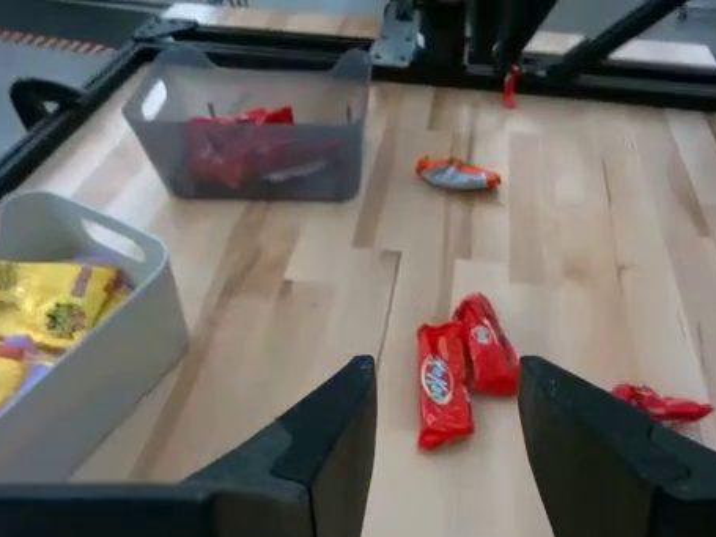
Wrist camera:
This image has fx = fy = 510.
Q: Needed: the hand-frame displacement taking the fingertips to the white bin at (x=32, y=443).
A: 198 millimetres to the left, 106 millimetres down and 117 millimetres forward
Q: Going 120 millimetres along the direction the fingers point: short of the red candy at (x=446, y=424) still? True or false?
A: true
Q: Forward distance along the tool axis, fingertips to the yellow packet at (x=43, y=296)?
A: about 207 millimetres
Q: If the gripper were to line up with the yellow packet at (x=43, y=296), would it shift left or right?
A: left
Q: Find the gripper-frame vertical offset from the pointing axis to the red candy at (x=446, y=424).
A: 126 millimetres down
